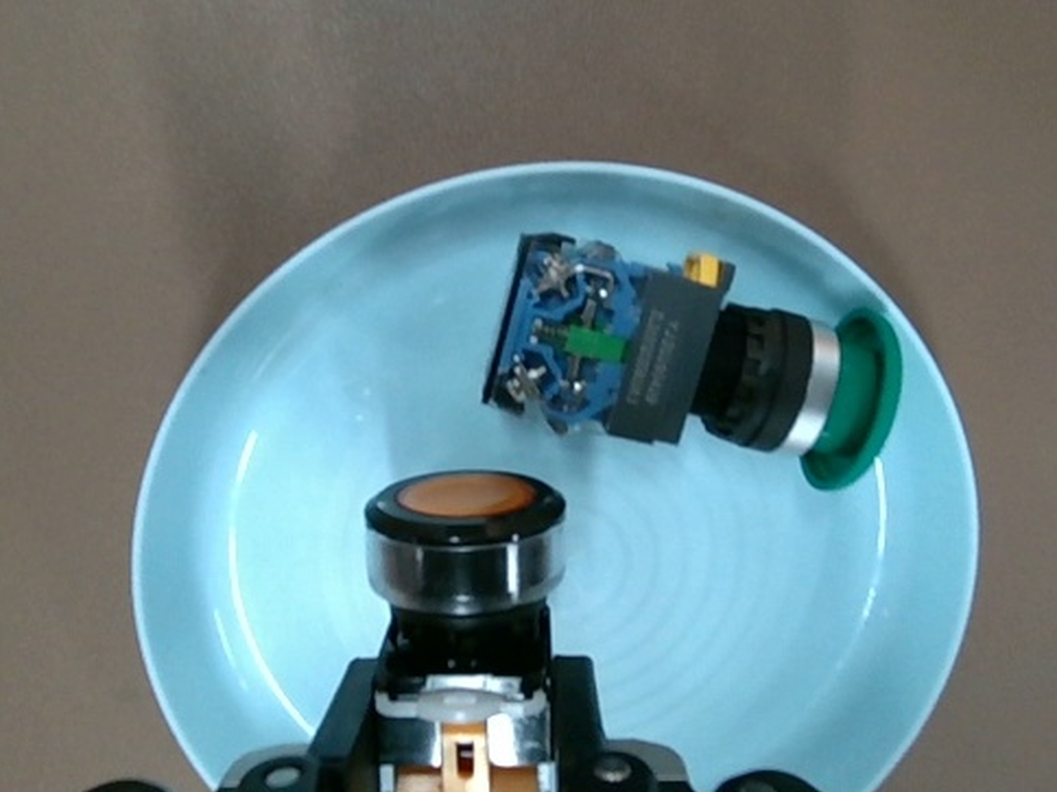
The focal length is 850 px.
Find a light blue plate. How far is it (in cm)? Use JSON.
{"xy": [767, 618], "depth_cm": 21.1}
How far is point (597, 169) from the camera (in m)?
0.161
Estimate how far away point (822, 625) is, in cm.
21.2
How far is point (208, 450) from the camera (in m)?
0.182
